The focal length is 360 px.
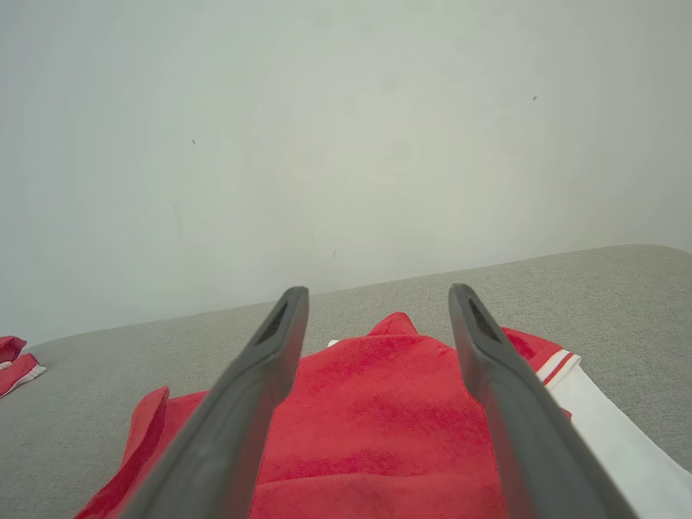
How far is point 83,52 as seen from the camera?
2.117 feet

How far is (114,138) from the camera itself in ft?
2.241

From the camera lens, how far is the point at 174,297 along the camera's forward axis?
77.4 cm

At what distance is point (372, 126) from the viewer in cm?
60.2

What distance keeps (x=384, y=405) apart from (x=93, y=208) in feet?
2.430

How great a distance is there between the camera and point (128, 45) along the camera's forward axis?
2.064 ft

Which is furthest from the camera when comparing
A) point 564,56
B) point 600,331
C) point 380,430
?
point 564,56

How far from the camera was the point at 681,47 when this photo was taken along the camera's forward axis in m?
0.483

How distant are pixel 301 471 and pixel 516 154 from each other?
1.871ft

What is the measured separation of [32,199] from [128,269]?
0.219m

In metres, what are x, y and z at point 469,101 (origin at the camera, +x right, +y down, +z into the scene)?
(0.199, -0.253, 0.564)

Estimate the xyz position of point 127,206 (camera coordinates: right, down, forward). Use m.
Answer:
(-0.407, -0.098, 0.723)

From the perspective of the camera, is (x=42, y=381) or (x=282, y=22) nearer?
(x=42, y=381)

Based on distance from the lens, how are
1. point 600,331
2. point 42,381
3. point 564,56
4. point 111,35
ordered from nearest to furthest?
point 600,331 → point 42,381 → point 564,56 → point 111,35

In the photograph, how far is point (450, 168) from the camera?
60.0 cm

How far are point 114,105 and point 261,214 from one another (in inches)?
11.79

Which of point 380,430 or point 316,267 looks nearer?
point 380,430

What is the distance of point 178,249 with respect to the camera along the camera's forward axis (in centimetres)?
73.6

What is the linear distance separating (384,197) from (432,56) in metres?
0.229

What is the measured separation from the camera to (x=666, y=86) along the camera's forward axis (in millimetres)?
501

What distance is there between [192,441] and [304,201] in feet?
2.019

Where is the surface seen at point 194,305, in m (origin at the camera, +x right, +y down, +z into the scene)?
(-0.313, 0.097, 0.772)

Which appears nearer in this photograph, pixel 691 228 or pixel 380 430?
pixel 380 430
